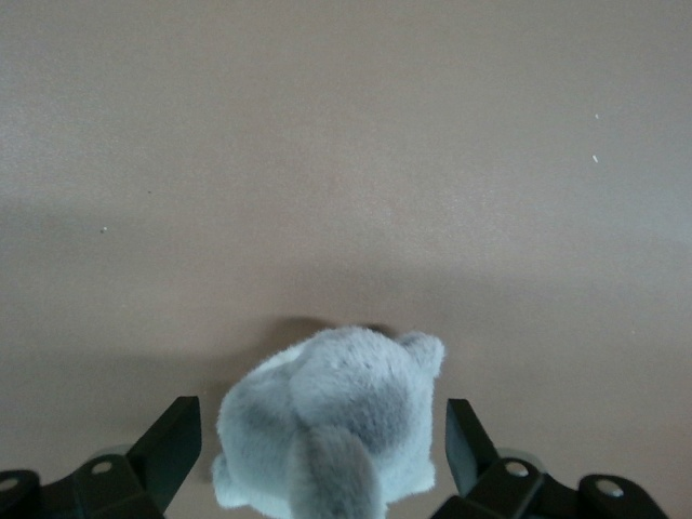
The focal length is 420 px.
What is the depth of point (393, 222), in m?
0.217
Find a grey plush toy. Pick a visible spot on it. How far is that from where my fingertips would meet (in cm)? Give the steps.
Where the fingertips would meet: at (323, 422), depth ≈ 16.4 cm
Grey plush toy: at (330, 422), depth ≈ 14.0 cm
Forward = object depth − fingertip depth = 14.0 − 16.4 = -2.4 cm
Right of the fingertips ≈ 0.4 cm
Down from the fingertips ≈ -0.9 cm
Distance = √(forward² + right² + down²) = √((-2.4)² + 0.4² + (-0.9)²) = 2.6 cm
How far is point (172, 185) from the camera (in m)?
0.188
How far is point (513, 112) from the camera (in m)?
0.229
